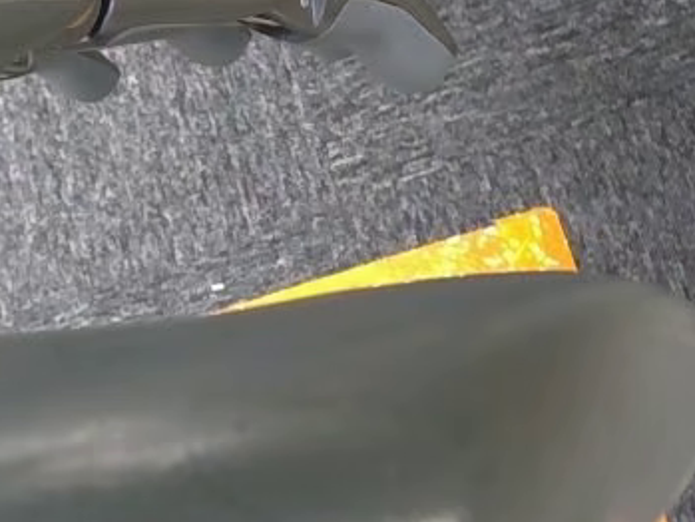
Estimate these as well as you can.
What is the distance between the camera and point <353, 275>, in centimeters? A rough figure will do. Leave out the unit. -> 65
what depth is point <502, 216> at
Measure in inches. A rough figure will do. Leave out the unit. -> 26
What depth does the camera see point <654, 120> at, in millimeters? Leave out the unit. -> 653
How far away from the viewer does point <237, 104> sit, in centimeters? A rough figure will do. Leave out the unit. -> 69
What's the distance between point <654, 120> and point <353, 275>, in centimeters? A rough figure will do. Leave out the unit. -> 24
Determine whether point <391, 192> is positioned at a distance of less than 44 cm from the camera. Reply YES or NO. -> NO
